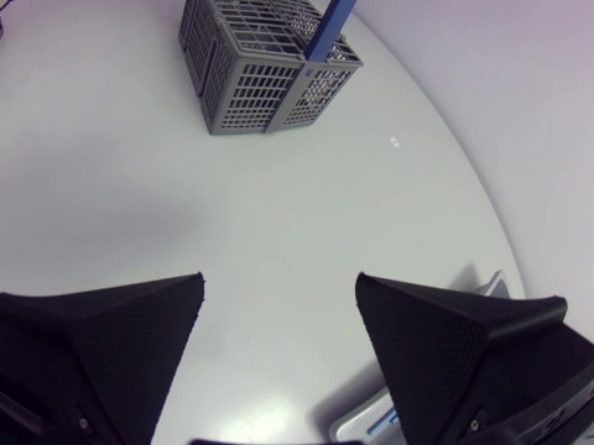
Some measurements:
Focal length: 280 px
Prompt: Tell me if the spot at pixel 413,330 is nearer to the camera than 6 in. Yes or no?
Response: yes

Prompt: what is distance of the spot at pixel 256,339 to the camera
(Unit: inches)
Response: 9 in

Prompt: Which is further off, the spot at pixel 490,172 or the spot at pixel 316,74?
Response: the spot at pixel 490,172

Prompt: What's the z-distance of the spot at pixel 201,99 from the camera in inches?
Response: 11 in

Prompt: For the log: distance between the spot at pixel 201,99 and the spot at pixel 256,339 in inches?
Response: 10 in

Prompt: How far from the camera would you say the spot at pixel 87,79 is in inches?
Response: 10 in

